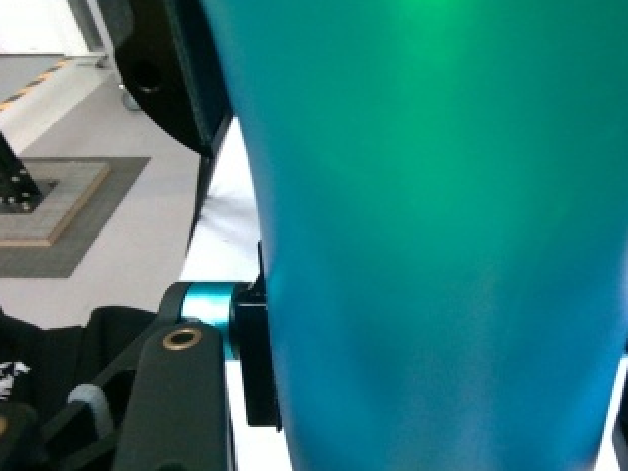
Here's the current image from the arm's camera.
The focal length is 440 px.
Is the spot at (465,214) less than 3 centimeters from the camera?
No.

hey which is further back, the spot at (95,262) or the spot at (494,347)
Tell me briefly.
That would be the spot at (95,262).

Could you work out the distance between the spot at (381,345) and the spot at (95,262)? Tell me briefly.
Just about 140.0 centimeters.

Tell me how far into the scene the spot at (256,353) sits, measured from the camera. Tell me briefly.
9.0 centimeters or so.

